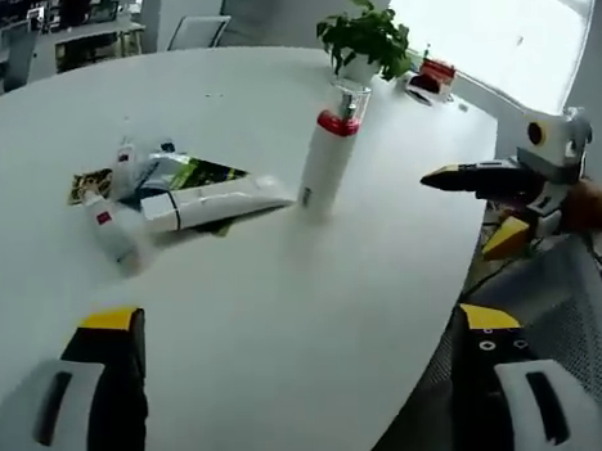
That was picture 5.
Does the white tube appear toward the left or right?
left
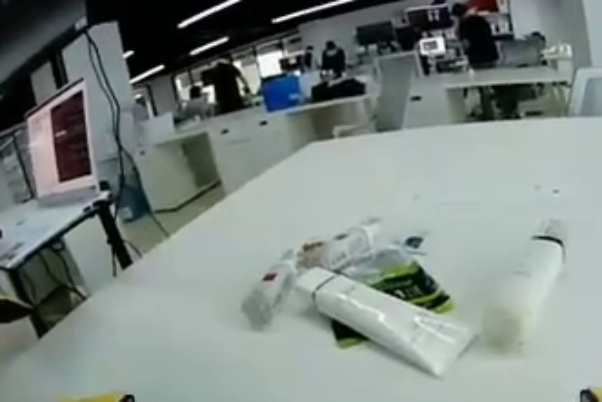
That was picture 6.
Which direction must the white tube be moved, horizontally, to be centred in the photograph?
left
